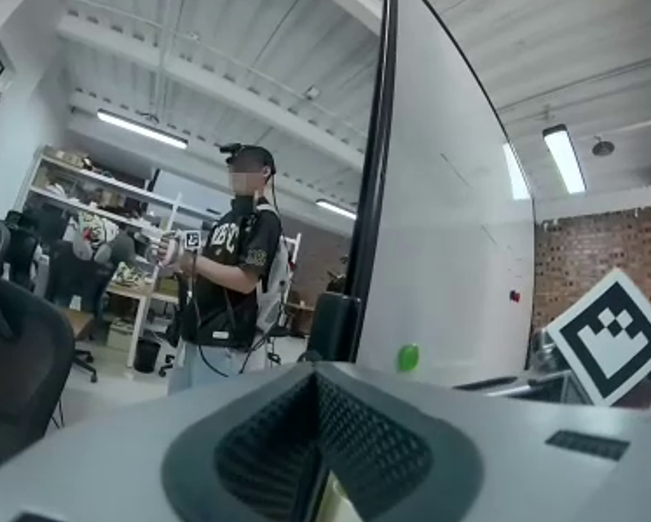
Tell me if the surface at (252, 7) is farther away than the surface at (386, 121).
yep
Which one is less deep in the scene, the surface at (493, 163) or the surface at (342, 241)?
the surface at (493, 163)
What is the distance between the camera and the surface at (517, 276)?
about 0.75 metres
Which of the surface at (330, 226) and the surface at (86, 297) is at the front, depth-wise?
the surface at (86, 297)
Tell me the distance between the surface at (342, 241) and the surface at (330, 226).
about 0.46 metres
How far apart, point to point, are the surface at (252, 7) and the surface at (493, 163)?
about 2.17 metres
